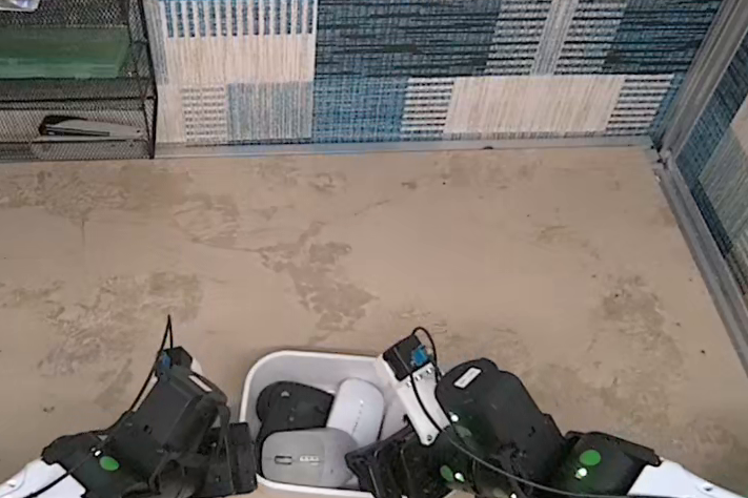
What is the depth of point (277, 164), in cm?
121.0
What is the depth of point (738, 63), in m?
1.098
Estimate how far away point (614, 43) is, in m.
1.137
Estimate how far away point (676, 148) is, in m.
1.250
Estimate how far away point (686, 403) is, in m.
0.971
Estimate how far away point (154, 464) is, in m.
0.649
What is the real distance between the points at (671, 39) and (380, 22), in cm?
41.8
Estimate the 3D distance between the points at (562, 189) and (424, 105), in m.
0.239
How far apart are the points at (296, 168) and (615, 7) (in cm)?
49.7
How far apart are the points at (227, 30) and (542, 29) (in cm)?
44.0
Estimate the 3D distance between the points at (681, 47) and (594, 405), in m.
0.541
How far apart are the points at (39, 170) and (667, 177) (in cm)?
96.0
